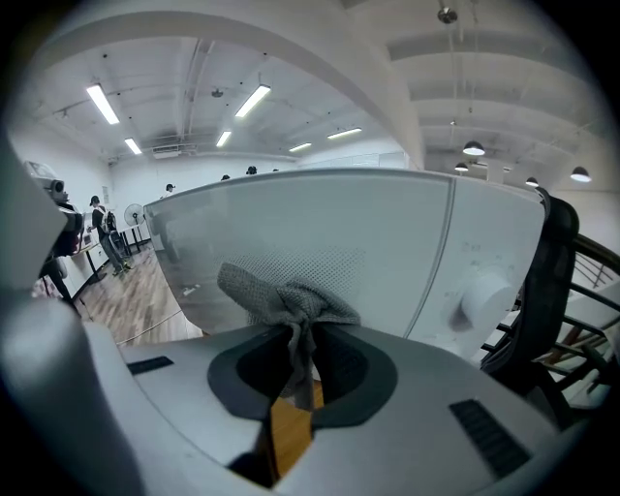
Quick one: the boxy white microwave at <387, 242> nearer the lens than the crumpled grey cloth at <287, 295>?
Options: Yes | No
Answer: Yes
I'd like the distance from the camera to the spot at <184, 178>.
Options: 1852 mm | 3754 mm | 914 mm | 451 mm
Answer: 3754 mm
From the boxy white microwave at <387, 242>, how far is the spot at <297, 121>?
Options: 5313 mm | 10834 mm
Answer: 5313 mm
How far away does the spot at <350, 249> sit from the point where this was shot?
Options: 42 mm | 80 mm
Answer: 80 mm
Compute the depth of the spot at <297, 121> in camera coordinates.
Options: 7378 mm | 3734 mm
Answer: 3734 mm
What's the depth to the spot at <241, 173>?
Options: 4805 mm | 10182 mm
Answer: 4805 mm
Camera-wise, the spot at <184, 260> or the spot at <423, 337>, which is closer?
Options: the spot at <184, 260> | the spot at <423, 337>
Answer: the spot at <423, 337>
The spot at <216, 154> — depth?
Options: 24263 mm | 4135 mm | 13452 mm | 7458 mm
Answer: 4135 mm
